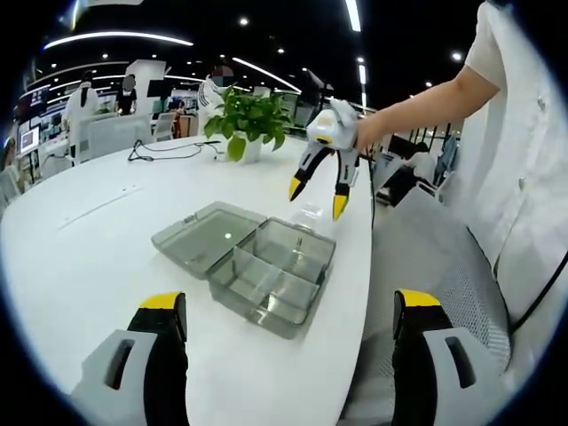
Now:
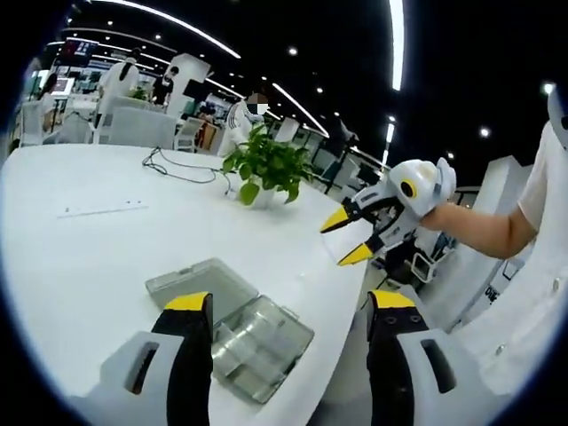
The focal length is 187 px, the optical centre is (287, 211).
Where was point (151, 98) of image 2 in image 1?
[117, 111]
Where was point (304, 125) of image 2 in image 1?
[276, 89]
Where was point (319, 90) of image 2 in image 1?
[281, 50]
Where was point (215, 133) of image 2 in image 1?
[190, 122]
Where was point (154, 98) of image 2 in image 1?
[120, 110]
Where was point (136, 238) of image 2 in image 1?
[137, 212]
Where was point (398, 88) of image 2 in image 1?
[358, 28]
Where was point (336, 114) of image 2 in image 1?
[304, 69]
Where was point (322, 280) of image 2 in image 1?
[330, 205]
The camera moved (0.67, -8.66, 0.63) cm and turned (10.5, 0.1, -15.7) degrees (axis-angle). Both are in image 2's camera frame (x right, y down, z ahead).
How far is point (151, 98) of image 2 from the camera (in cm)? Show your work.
Same point in image 1: (117, 111)
Lens distortion: too large to triangulate
Estimated depth ≈ 240.9 cm
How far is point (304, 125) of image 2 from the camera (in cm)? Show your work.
Same point in image 1: (276, 89)
Lens distortion: too large to triangulate
Estimated depth ≈ 543.1 cm
